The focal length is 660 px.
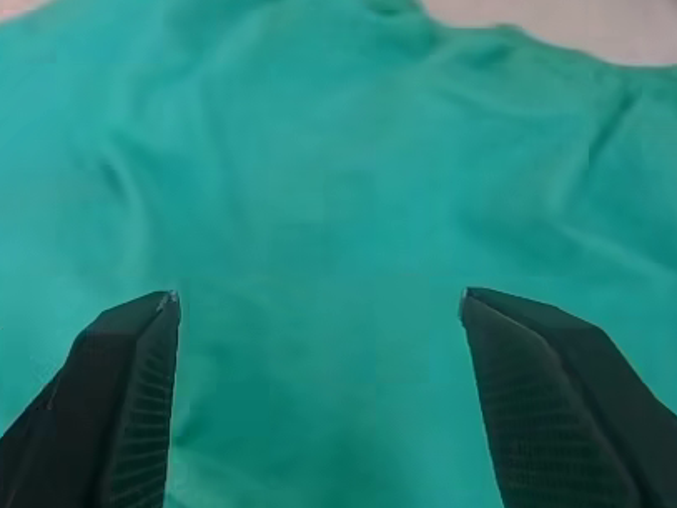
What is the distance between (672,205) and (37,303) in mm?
209

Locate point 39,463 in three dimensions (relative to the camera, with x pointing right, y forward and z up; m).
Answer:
(-0.029, 0.062, -0.021)

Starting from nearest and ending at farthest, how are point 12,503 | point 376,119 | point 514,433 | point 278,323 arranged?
point 12,503, point 514,433, point 278,323, point 376,119

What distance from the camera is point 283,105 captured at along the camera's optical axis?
250mm

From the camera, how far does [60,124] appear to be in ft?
0.83

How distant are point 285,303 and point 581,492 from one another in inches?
5.48

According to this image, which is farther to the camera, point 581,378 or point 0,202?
point 0,202

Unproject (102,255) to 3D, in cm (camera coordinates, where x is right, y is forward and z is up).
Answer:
(-7.9, 21.3, -0.1)

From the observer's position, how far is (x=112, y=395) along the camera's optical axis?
0.07 meters

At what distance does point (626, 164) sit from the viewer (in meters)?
0.24

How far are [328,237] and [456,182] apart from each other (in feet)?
0.16

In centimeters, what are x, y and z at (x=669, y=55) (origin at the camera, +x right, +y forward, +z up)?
(14.8, 31.1, 9.0)

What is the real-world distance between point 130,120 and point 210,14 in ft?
0.22

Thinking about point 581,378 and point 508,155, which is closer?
point 581,378

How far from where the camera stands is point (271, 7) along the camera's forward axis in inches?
11.10

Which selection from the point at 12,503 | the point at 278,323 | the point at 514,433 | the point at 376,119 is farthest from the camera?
the point at 376,119

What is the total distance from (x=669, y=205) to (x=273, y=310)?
0.13 meters

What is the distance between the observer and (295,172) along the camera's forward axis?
0.759ft

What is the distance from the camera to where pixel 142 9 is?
281 millimetres

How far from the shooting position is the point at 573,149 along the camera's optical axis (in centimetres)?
23.9

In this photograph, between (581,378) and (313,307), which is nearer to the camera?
(581,378)

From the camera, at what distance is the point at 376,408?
181 mm

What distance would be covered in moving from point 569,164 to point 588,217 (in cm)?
2.3
